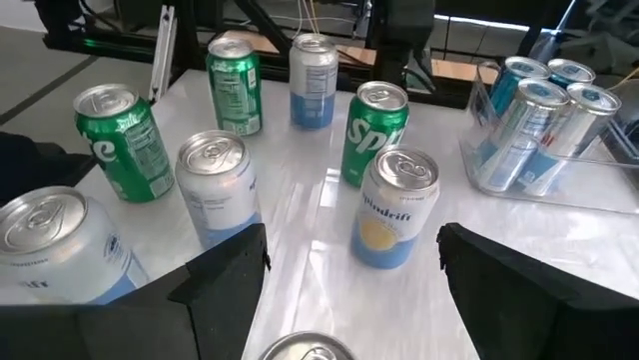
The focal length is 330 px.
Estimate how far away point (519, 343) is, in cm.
6.8
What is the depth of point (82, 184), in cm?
38.4
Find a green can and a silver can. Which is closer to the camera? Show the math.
Green can: pixel (116, 125), depth: about 29.4 cm
Silver can: pixel (216, 176), depth: about 24.8 cm
Comparison: 24.8 < 29.4
Closer: silver can
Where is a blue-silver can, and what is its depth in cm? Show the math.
Position in the image: (314, 56)
Edge pixels: (314, 34), (314, 128)
Size in pixels = 128 - 34 = 94 px
Real size: about 12.5 cm
Distance = focal length * real size / size in pixels = 330 * 12.5 / 94 = 43.9 cm
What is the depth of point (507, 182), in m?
0.404
